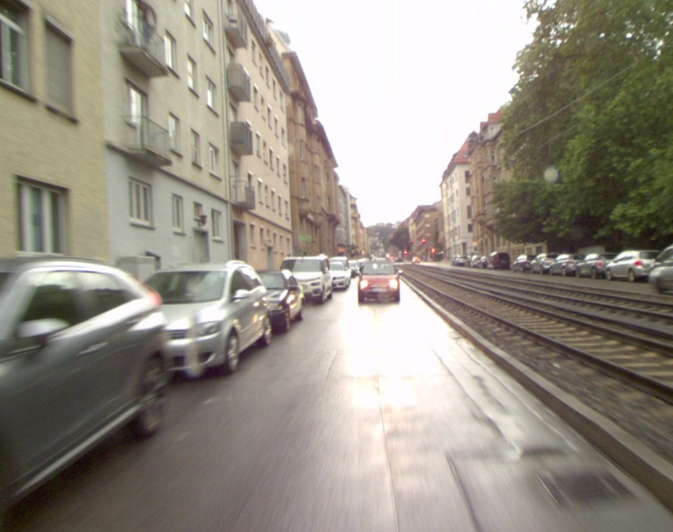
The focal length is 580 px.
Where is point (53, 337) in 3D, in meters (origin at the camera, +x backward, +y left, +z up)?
(-5.22, 2.41, -0.61)

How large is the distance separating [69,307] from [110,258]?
10883 millimetres

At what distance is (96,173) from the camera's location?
14.4m

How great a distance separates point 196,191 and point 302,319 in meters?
8.85

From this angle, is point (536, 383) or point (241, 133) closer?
point (536, 383)

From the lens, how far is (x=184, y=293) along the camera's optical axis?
894cm

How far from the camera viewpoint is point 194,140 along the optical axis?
22324 mm

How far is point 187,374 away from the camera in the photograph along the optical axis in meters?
7.60

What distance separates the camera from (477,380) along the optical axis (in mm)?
8390

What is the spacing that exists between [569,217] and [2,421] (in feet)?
141

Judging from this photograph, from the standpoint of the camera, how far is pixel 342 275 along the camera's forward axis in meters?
30.1

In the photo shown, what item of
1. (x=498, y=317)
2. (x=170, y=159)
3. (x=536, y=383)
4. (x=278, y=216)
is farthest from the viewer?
(x=278, y=216)

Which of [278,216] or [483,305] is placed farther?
[278,216]

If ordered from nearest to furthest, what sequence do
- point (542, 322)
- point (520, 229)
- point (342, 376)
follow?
point (342, 376)
point (542, 322)
point (520, 229)

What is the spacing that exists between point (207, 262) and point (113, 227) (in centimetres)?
809

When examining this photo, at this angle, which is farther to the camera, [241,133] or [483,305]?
[241,133]

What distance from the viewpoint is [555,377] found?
8.20 m

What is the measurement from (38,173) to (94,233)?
7.86ft

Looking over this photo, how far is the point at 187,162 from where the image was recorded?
21.1m

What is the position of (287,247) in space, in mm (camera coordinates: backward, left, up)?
(-42468, 3371, 1344)

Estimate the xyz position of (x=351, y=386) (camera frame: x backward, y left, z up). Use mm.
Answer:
(-7675, -225, -1588)

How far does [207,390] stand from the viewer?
7868 mm

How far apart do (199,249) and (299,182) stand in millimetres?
27843
